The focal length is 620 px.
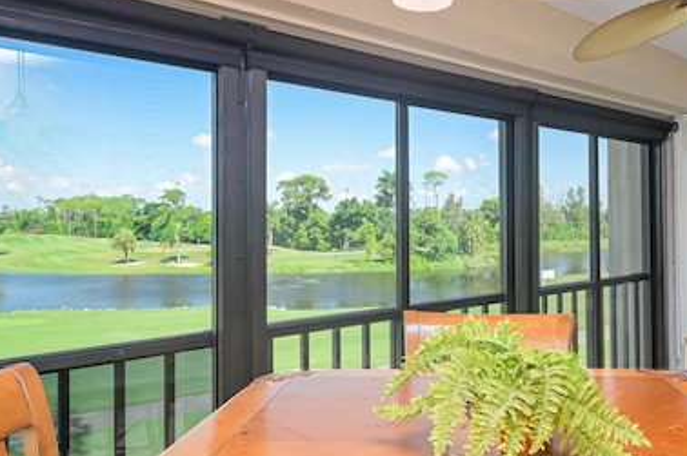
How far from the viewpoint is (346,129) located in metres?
2.82

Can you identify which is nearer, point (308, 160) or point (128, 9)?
point (128, 9)

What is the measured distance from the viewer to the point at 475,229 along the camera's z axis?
330 centimetres

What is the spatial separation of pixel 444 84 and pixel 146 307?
1.67m

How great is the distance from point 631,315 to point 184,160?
3415 mm

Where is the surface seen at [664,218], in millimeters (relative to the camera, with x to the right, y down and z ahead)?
(2363, -65, 4312)

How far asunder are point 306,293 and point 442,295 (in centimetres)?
81

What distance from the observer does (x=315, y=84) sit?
8.68 ft

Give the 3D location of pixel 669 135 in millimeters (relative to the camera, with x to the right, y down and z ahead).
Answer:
(2409, -684, 4297)

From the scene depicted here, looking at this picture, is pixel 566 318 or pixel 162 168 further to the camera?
pixel 162 168

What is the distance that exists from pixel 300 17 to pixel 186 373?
1.37 m

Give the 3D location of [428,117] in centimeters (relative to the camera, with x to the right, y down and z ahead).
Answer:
(43, -57, 311)

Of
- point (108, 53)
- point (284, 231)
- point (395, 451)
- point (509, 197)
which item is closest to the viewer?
point (395, 451)

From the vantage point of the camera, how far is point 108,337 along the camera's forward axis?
2.20 meters

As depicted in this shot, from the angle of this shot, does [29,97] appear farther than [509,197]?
No

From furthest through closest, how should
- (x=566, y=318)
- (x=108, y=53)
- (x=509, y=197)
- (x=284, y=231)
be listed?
(x=509, y=197) > (x=284, y=231) > (x=108, y=53) > (x=566, y=318)

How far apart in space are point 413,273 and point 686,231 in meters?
2.45

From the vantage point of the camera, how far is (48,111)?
82.6 inches

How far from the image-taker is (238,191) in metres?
2.35

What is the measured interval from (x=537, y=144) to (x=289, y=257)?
5.42 ft

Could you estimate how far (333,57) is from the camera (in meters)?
2.54

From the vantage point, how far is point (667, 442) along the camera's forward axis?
109 centimetres

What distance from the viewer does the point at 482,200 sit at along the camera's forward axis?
3.34 meters
